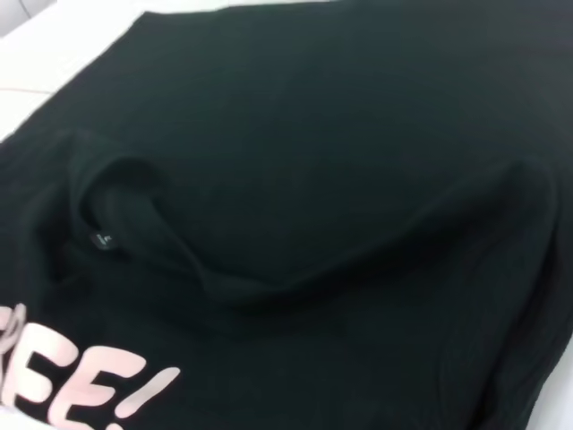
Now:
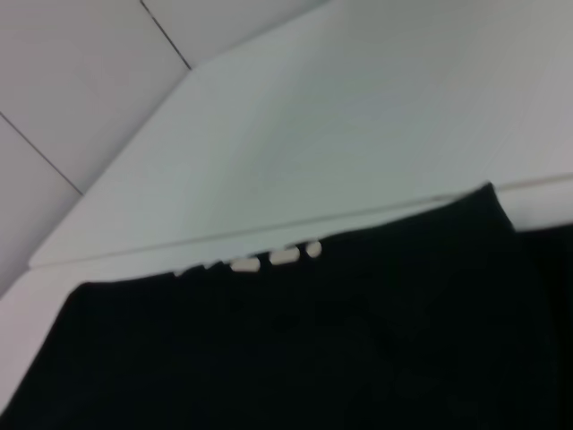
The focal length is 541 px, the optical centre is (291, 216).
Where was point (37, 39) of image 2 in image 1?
out of view
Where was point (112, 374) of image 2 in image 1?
[22, 231]
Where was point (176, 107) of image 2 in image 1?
out of view
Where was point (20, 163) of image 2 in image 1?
out of view
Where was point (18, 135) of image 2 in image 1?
out of view
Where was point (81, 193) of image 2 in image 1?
[29, 17]
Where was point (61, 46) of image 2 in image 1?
out of view
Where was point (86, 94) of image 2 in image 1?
out of view
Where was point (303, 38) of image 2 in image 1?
out of view
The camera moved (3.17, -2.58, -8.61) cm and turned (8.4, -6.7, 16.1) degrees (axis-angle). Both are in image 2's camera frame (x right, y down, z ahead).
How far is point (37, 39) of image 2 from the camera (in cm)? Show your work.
Match in image 1: out of view, so can't triangulate
Estimated depth ≈ 95.3 cm
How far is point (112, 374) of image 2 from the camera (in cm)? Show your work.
Match in image 1: (22, 231)
Lens distortion: small
With the camera's turn undone = (22, 231) rotated by (-8.4, 6.7, -16.1) degrees = (116, 372)
Disparity in x = 116 - 112 = 4 px, too small to triangulate
Estimated depth ≈ 50.3 cm
